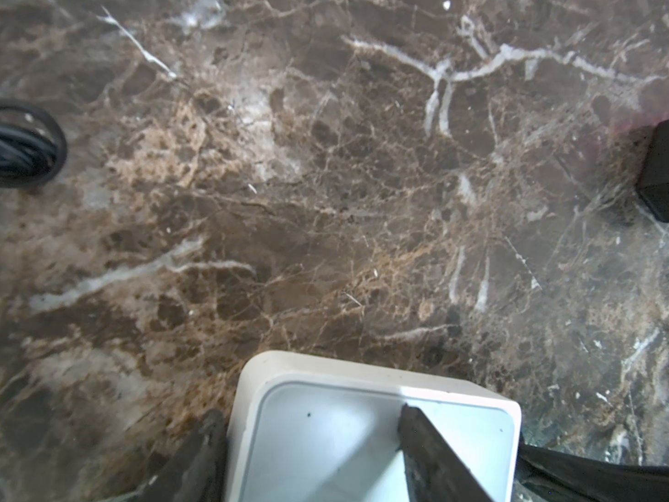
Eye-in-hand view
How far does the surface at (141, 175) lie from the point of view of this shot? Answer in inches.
3.5
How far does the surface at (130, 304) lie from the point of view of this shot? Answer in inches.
3.4
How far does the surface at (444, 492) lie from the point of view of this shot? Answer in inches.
2.6
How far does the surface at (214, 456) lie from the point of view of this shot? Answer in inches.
3.1
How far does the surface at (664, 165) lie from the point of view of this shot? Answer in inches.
7.7
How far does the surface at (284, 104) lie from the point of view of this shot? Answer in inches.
4.3
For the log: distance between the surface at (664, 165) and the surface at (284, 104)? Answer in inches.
8.9
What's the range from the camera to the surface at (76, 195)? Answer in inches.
3.2
